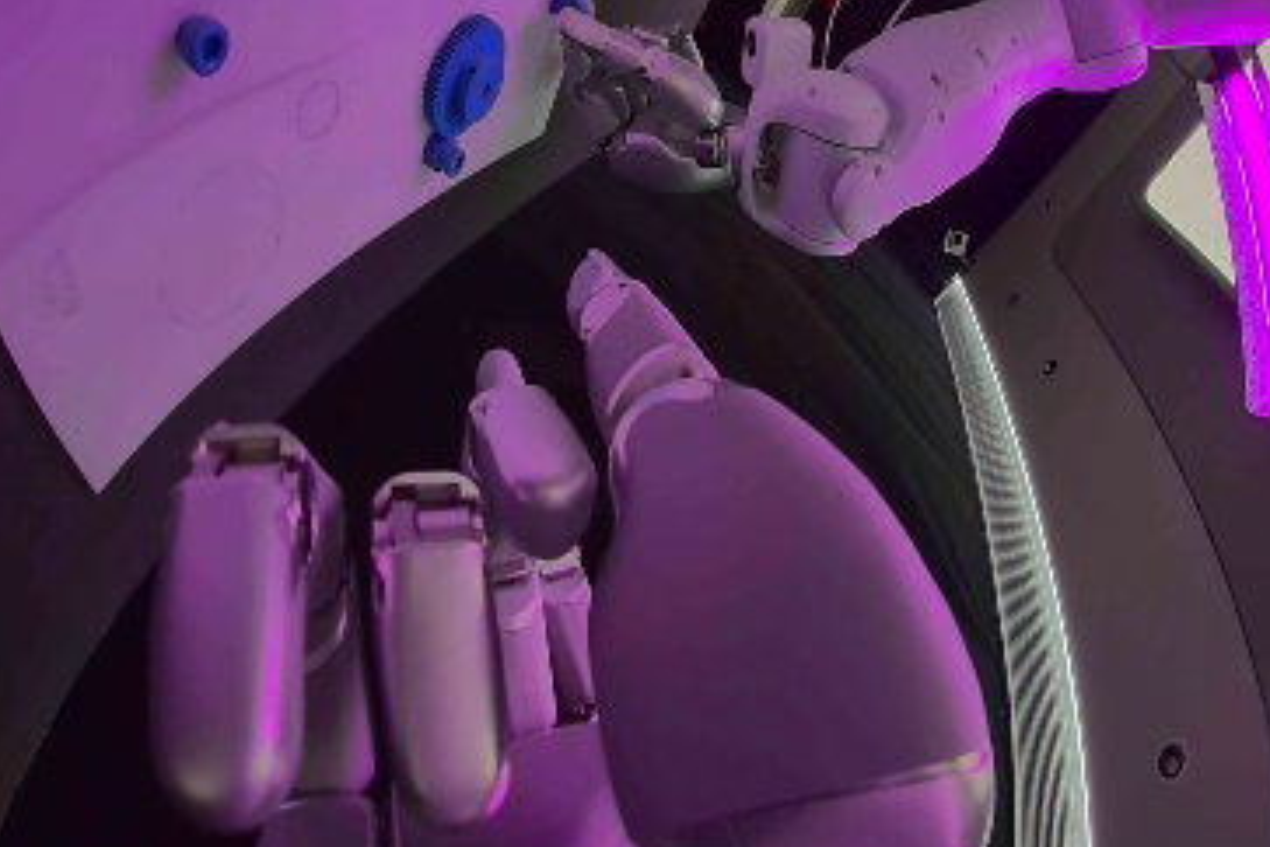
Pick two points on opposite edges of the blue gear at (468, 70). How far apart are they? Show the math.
Real size ≈ 6.0 cm
Opposite edges: (441, 134), (491, 18)
Size in pixels = √((491 - 441)² + (134 - 18)²) = 126 px
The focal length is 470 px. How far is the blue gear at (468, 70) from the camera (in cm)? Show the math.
Distance = focal length · real size / size in pixels = 470 · 6.0 / 126 = 22.4 cm
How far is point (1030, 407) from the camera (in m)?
1.63
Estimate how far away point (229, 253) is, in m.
0.15
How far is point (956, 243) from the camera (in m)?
2.51
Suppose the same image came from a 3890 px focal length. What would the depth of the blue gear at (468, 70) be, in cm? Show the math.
Distance = focal length · real size / size in pixels = 3890 · 6.0 / 126 = 185.2 cm
